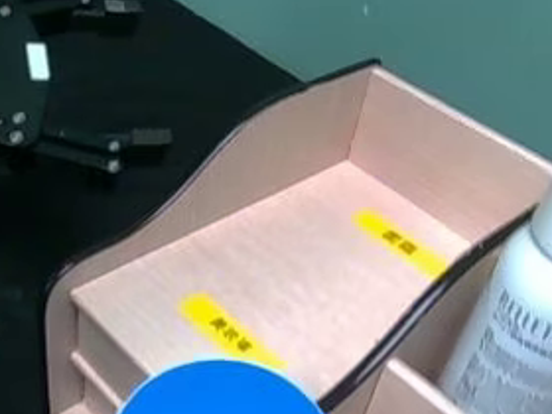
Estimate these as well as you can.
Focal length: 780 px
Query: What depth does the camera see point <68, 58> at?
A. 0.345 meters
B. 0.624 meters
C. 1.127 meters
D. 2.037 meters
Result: B
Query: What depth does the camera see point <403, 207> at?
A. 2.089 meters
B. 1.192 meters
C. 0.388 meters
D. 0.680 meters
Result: C
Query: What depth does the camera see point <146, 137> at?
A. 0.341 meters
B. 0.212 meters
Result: A
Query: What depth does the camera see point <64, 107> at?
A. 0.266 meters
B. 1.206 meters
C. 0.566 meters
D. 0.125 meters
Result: C
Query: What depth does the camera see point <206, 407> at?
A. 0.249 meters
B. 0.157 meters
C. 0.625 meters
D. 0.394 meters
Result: B
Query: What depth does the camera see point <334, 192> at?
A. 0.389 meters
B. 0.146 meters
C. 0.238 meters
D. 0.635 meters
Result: A
